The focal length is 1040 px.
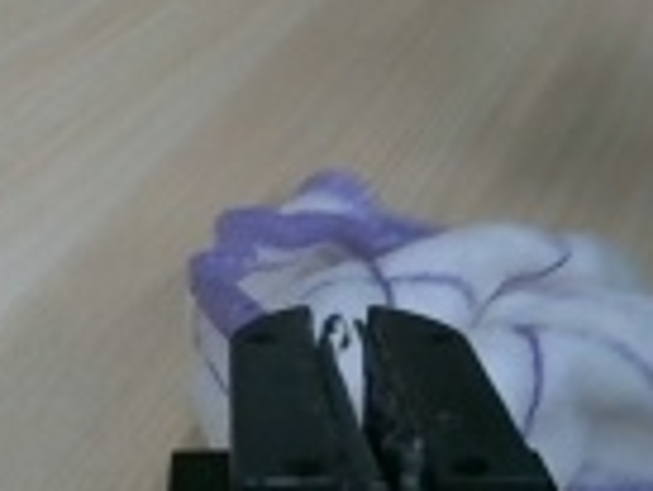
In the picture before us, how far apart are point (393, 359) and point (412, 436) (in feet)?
0.043

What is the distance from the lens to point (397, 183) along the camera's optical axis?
253 millimetres

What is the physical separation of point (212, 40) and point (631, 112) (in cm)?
12.7

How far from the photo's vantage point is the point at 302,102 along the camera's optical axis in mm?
259

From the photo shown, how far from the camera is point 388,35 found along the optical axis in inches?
11.39

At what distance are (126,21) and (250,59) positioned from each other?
0.104 feet

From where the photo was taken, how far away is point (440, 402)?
0.290 ft

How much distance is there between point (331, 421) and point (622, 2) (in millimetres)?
292

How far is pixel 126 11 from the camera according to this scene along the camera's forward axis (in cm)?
25.6

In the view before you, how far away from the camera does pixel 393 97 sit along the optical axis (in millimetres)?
273

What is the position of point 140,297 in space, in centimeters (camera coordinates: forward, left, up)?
(20.3, 3.7, -1.1)

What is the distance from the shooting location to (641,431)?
0.164 metres

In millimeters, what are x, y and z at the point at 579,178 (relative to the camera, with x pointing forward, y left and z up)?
(281, -66, 17)

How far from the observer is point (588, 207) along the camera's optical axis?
274 millimetres

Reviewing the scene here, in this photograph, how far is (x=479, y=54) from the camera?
300mm

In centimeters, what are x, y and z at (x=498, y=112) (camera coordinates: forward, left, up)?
(28.6, -4.6, 3.5)
